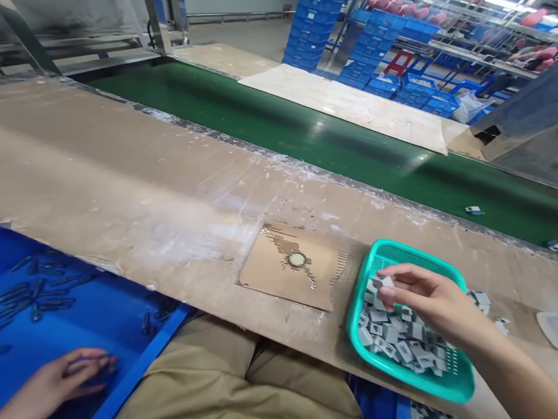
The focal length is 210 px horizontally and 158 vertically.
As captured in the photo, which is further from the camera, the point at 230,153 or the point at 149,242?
the point at 230,153

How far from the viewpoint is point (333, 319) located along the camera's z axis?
1.017 ft

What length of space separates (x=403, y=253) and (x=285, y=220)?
209mm

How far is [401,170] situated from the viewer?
1.939ft

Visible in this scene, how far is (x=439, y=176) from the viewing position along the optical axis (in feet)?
2.005

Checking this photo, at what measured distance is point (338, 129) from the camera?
0.656m

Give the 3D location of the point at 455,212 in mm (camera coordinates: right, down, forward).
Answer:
(436, 9, 525)

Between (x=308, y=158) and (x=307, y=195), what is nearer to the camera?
(x=307, y=195)

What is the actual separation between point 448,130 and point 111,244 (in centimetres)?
125.3

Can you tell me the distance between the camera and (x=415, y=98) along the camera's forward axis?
2.645 meters

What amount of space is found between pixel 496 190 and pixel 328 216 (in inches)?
23.43

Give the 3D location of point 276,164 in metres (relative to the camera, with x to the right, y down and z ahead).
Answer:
(-0.008, -0.142, 0.484)

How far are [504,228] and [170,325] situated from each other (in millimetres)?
793

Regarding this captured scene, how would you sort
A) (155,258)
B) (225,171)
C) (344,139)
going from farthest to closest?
(344,139) > (225,171) > (155,258)

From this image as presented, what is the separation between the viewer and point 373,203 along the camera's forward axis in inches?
18.84

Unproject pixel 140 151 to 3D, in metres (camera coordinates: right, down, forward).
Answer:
(-0.290, -0.160, 0.417)

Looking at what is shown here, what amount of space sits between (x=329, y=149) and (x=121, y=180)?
50.2 cm

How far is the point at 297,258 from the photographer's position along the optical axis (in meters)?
0.346

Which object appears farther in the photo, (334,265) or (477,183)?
(477,183)

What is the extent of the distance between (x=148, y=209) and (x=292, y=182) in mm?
289

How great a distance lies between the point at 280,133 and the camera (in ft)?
1.877

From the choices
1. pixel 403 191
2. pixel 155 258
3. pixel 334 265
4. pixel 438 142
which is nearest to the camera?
pixel 155 258

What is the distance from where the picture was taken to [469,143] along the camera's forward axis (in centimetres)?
84.0
